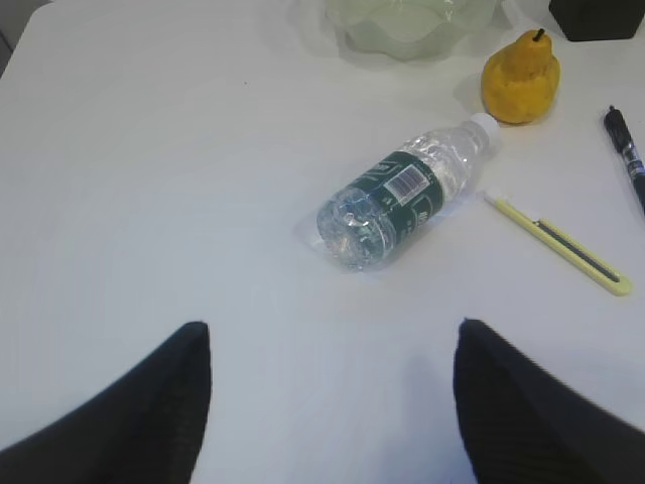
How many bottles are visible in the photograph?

One bottle

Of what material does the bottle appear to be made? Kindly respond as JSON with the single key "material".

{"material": "clear plastic"}

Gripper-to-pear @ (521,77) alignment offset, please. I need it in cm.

17 cm right; 4 cm up

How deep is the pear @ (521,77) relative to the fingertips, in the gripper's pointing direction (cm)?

roughly 35 cm

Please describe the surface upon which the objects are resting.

The objects are resting on a smooth, white, flat surface.

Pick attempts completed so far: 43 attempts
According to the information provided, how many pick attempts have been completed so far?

43 attempts

